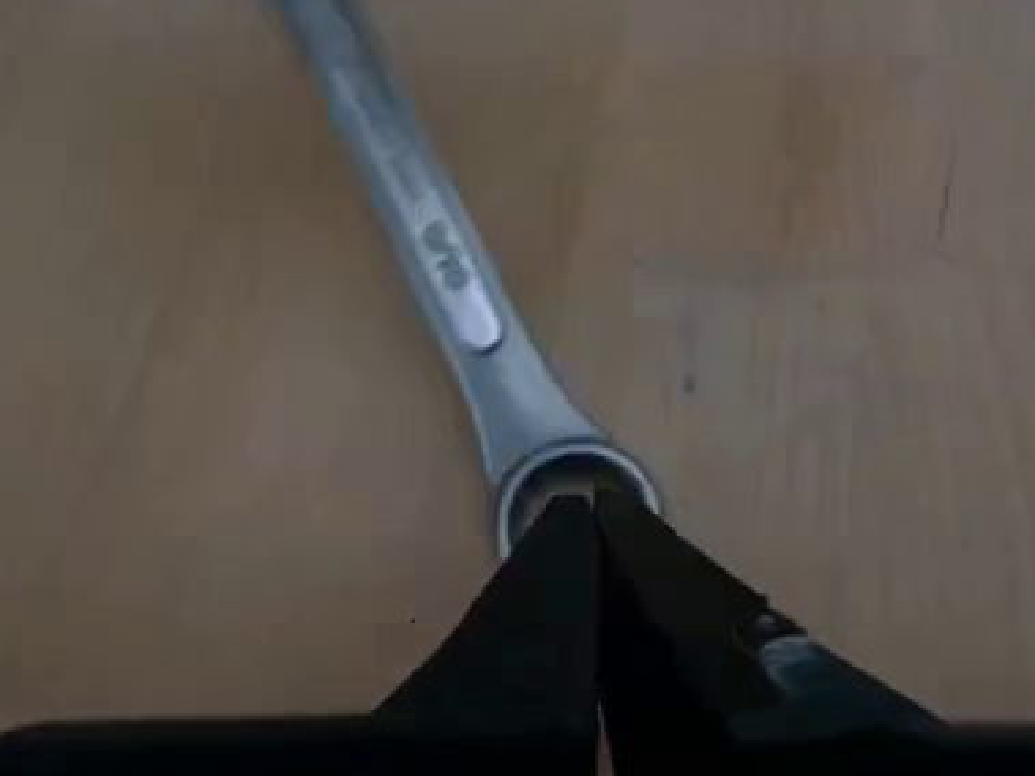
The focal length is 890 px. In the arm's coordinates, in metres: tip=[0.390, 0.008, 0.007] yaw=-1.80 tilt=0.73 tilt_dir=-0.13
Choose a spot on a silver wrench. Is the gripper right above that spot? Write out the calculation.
Silver wrench: at (421, 206)
Going straight down, the gripper lands at: (590, 550)
Offset right in the image ~ -0.024 m
Offset up in the image ~ 0.053 m
Image right, in the arm's axes = (cos(yaw), sin(yaw)) = (cos(-1.80), sin(-1.80)) = (-0.227, -0.974)
Image up, in the arm's axes = (-sin(yaw), cos(yaw)) = (0.974, -0.227)
Move = offset right * image right + offset up * image up = -0.024 * (-0.227, -0.974) + 0.053 * (0.974, -0.227) = (0.057, 0.011) m
Goal = tip + move = (0.390, 0.008) + (0.057, 0.011) = (0.447, 0.019) m
Length of the move = sqrt(0.057**2 + 0.011**2) = 0.058 m
Lined up (within 0.02 m)? 0.058 >= 0.02, so no
